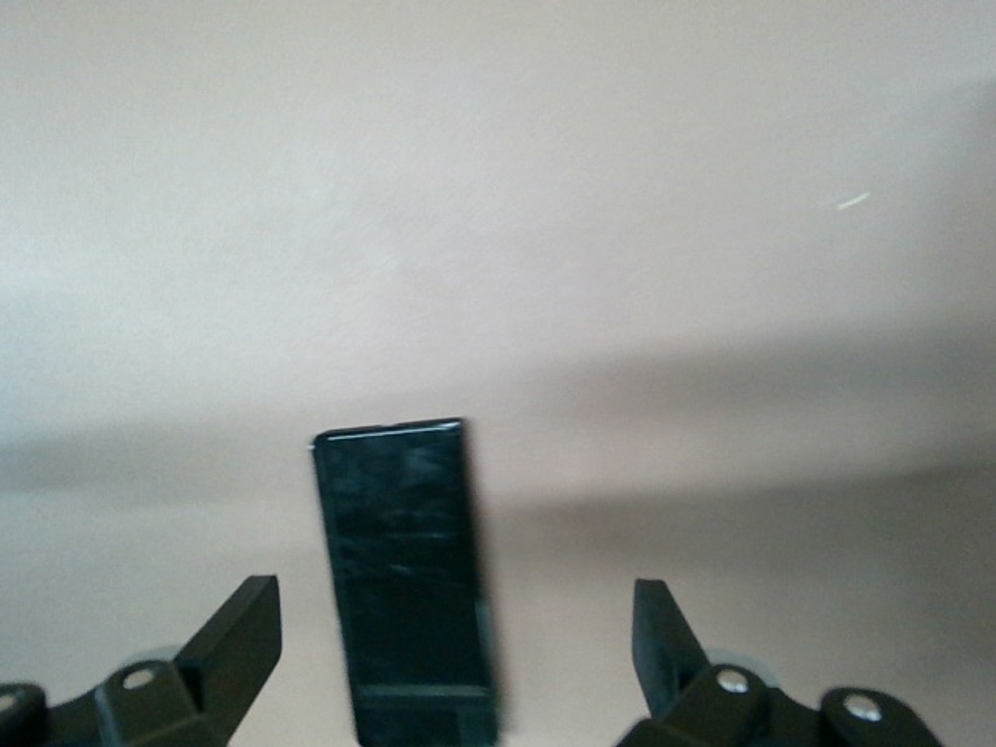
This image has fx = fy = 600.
Query: which way to nudge the arm for the slim black phone @ 392,481, left or right
Result: left
Query: Along the gripper's forward direction, how far do the fingertips have left to the slim black phone @ 392,481?
Result: 4.5 inches
